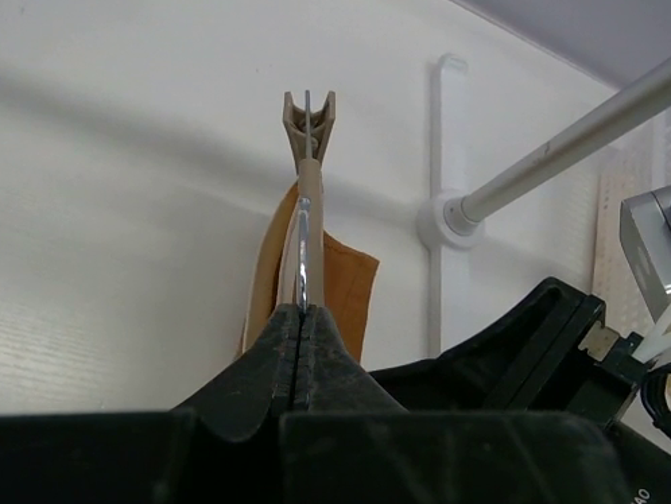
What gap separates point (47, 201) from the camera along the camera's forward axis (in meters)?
0.355

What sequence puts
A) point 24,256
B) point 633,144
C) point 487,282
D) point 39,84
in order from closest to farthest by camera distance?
point 24,256, point 39,84, point 487,282, point 633,144

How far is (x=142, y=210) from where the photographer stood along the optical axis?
0.380 meters

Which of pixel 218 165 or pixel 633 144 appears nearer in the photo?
pixel 218 165

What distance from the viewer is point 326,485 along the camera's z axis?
0.102ft

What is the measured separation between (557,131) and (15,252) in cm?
54.9

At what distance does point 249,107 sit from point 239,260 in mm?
138

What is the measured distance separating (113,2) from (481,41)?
1.276 ft

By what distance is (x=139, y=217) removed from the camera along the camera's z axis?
0.377m

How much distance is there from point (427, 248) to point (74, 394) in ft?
0.993

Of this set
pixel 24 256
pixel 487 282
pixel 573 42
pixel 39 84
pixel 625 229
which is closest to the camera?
pixel 625 229

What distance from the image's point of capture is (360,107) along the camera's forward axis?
0.496m

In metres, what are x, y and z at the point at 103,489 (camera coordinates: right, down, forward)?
(-0.014, 0.014, 0.031)

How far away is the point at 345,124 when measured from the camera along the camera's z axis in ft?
1.581

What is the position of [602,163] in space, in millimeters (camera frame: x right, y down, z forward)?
(312, -103, 618)

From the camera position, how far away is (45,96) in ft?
1.237

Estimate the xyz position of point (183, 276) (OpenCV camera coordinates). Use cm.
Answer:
(-10.9, 1.8, 37.7)

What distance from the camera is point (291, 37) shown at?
0.489 m

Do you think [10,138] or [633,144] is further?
[633,144]

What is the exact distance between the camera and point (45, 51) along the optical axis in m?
0.388

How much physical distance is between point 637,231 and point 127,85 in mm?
370

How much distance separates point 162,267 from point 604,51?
23.56 inches

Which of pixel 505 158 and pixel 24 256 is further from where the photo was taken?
pixel 505 158
